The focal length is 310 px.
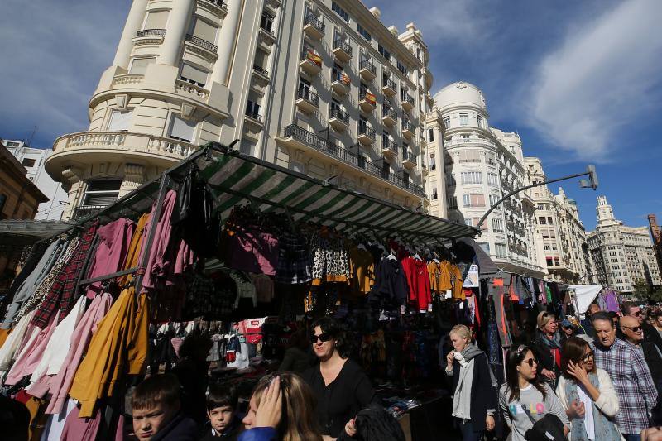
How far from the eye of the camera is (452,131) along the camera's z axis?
44875mm

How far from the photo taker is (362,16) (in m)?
27.1

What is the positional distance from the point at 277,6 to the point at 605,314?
24.6 m

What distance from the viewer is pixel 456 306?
296 inches

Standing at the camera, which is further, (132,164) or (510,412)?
(132,164)

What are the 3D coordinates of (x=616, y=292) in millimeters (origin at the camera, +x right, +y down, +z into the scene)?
(14651, 3689, 15766)

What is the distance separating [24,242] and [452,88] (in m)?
52.2

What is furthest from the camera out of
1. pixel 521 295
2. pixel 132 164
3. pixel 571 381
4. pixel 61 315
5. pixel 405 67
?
pixel 405 67

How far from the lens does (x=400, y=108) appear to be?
2939 cm

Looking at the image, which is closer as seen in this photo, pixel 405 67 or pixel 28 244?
pixel 28 244

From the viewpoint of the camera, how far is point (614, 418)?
3465mm

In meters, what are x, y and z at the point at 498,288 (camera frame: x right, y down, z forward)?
(3.91, 1.59, 7.19)

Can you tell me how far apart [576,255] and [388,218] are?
255ft

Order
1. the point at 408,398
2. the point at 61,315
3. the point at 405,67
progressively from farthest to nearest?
the point at 405,67 > the point at 408,398 > the point at 61,315

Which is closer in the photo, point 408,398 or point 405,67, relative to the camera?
point 408,398

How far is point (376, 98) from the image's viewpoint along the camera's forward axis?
26.7 m

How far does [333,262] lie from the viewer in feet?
16.7

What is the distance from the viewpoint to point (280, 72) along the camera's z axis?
802 inches

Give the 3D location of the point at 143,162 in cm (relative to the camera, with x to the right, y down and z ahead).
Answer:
(-876, -271, 1438)

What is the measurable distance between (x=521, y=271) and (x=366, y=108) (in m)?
30.9

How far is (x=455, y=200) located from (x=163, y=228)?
4170cm

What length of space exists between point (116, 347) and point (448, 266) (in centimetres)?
608

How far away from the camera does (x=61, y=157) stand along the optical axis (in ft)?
48.1
